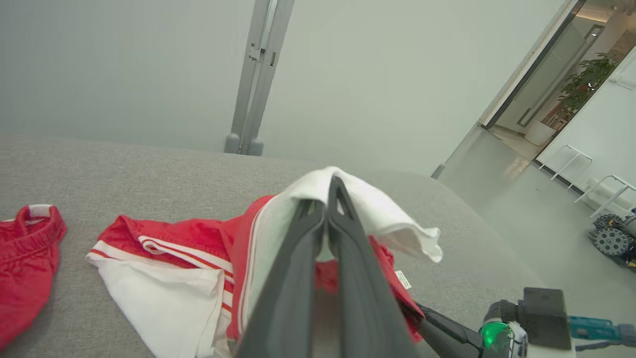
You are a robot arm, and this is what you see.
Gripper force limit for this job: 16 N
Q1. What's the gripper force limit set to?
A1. The gripper force limit is 16 N.

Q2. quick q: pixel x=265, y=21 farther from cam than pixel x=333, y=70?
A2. no

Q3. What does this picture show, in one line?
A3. A robot gripper handling red and white clothing on a grey surface, in a room with pale walls.

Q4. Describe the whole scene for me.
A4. Dark gripper fingers are over a red and white garment on a grey fabric-like surface, with white cloth bunched up at the fingertips. Another red item sits at the left edge, and a second dark robot gripper or arm with a green light is at the lower right. Behind are pale wall panels, and a doorway with a plant is visible at the upper right.

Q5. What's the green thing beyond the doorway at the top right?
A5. A leafy potted plant

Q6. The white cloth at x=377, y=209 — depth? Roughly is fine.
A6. 0.10 metres.

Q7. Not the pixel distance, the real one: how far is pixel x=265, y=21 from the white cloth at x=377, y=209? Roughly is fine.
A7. About 0.61 metres apart.

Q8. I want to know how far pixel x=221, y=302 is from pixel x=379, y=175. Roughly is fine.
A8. About 0.43 metres apart.

